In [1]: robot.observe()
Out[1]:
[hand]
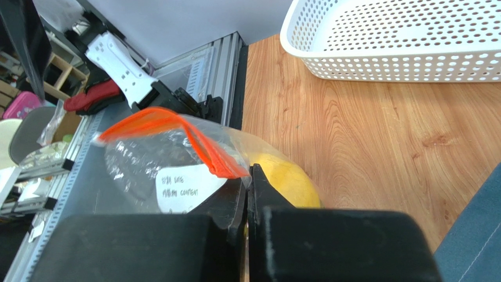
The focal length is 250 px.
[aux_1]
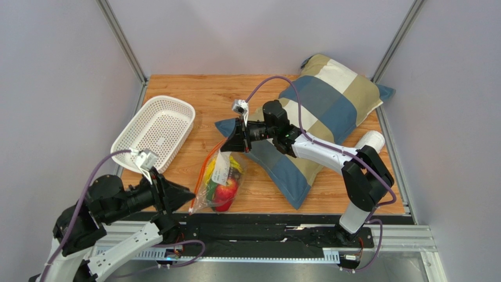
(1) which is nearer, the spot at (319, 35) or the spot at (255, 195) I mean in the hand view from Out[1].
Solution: spot at (255, 195)
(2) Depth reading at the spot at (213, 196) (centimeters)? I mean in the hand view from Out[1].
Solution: 9.3
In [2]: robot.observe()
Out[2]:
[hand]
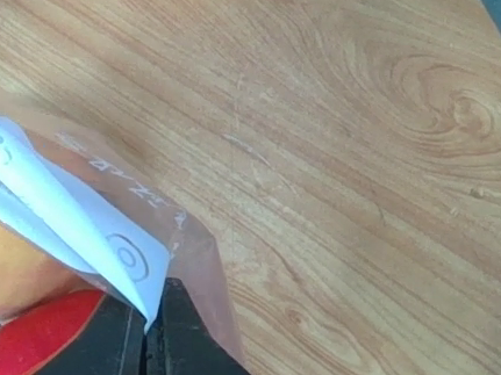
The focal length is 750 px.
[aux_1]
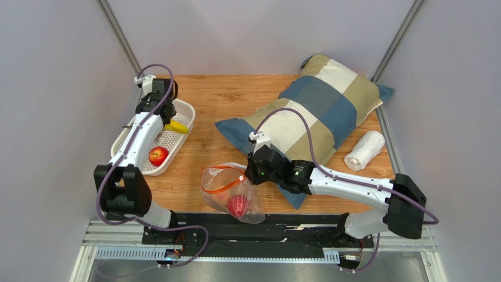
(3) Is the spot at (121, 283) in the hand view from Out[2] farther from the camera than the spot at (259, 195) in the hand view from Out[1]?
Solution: yes
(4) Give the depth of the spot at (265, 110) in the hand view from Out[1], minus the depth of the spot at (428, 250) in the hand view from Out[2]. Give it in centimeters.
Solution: 20.0
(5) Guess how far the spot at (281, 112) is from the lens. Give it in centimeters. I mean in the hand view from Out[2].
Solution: 27.8
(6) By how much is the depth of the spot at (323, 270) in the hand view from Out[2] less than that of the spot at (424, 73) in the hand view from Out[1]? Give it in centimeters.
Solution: 4.6
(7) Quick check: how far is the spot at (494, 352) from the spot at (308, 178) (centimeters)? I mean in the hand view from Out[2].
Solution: 8.6
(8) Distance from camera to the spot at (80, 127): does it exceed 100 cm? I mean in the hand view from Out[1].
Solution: no
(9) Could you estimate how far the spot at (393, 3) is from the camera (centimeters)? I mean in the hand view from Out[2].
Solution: 26.9
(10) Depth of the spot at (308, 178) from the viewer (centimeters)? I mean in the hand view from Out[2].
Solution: 27.7
